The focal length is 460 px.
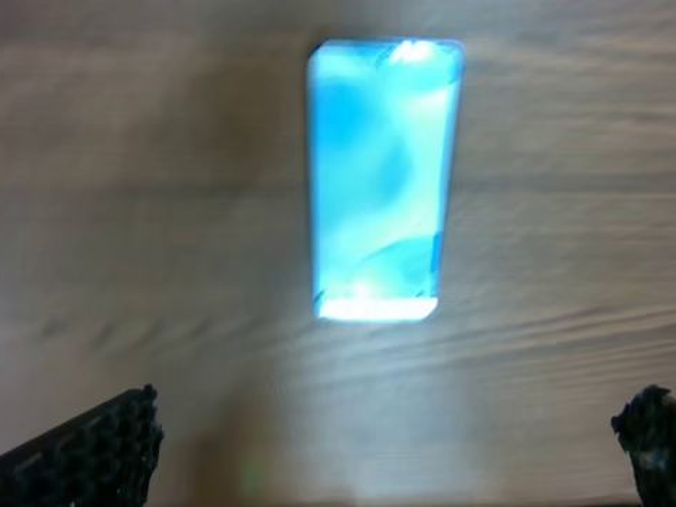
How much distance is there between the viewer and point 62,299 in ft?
0.99

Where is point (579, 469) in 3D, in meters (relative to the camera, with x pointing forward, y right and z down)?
(0.357, 0.199, 0.178)

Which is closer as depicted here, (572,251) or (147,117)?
(147,117)

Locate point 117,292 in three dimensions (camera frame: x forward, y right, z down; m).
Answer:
(0.297, -0.137, 0.024)

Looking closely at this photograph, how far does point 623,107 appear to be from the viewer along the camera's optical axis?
235 mm

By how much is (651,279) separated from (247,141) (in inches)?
10.45

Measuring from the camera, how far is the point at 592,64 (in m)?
0.23

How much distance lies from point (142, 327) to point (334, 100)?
0.630 ft

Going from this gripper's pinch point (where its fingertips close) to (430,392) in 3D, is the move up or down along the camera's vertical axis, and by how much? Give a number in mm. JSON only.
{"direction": "down", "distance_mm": 66}

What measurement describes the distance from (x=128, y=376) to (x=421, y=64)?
277 mm

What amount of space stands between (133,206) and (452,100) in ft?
0.62

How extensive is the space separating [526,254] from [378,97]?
132 mm

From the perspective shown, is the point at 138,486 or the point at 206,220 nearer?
the point at 138,486

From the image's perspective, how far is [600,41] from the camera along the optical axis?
0.22 meters

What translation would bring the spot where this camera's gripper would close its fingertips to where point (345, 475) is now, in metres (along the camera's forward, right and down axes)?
(0.270, -0.001, 0.143)

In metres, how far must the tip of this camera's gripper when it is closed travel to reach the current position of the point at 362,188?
0.17

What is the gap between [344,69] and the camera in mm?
226

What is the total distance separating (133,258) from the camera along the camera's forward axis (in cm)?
28.6

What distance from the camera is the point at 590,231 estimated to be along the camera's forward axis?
0.876 ft

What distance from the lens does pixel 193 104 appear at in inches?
9.66

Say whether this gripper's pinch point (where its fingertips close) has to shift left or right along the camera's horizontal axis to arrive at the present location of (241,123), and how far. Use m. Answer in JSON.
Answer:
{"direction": "left", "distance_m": 0.058}

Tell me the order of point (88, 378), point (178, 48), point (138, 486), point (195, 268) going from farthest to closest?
1. point (88, 378)
2. point (195, 268)
3. point (178, 48)
4. point (138, 486)

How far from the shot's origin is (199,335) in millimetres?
310

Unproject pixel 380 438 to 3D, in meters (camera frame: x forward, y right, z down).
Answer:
(0.347, 0.033, 0.141)

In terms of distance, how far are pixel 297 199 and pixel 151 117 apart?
87mm

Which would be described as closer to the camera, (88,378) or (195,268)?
(195,268)

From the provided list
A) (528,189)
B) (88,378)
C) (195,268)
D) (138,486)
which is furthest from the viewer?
(88,378)
